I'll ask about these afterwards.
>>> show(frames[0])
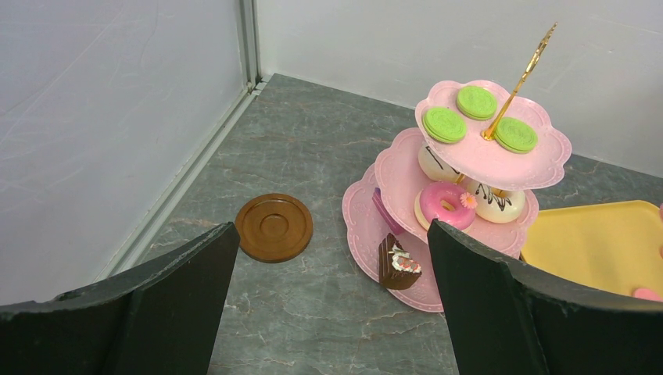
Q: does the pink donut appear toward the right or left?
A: Right.
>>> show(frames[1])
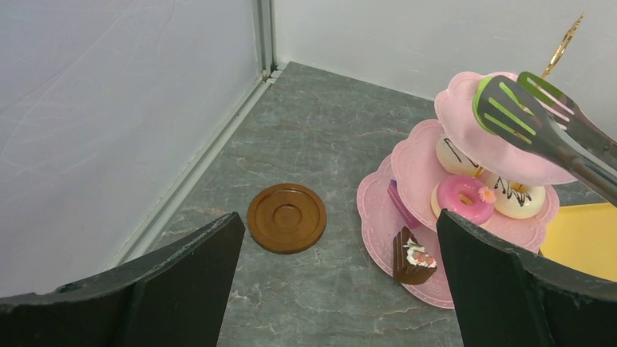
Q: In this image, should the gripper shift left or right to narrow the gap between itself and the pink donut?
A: Right.
